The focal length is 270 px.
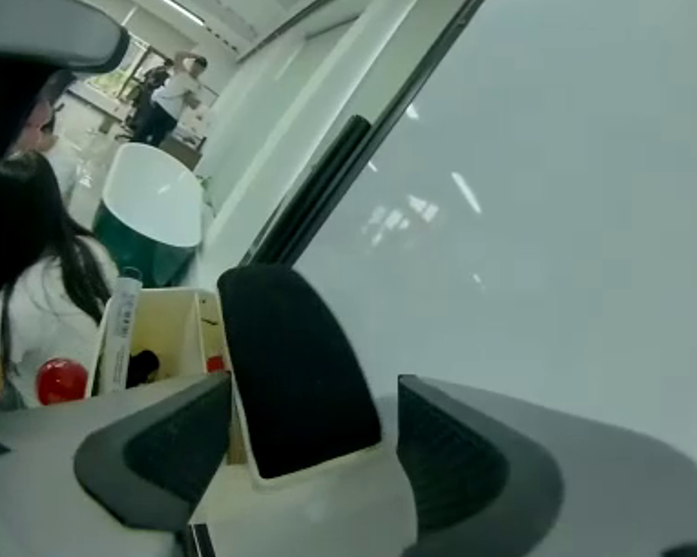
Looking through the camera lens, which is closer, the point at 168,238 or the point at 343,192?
the point at 343,192

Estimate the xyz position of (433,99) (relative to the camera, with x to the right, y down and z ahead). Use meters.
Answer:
(0.062, -0.120, 0.164)

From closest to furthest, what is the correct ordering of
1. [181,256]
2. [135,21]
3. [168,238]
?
1. [168,238]
2. [181,256]
3. [135,21]

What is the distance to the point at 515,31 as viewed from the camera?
0.13 metres

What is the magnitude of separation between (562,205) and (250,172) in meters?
1.68

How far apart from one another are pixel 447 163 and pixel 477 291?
0.241 feet

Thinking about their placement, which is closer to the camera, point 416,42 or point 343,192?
point 343,192

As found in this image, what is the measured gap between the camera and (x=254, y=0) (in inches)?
99.41

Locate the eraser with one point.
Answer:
(296, 364)

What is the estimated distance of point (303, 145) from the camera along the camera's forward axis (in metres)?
1.45

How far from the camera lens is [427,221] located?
0.470 ft

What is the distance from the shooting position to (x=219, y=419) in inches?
3.70

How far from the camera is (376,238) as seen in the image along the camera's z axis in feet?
0.54

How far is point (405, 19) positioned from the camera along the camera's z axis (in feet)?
3.97

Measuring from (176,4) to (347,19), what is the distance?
393.0 cm

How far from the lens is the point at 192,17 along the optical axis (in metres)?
3.13

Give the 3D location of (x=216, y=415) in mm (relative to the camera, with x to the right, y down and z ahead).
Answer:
(-47, 52, 91)

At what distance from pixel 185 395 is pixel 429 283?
11.3 cm
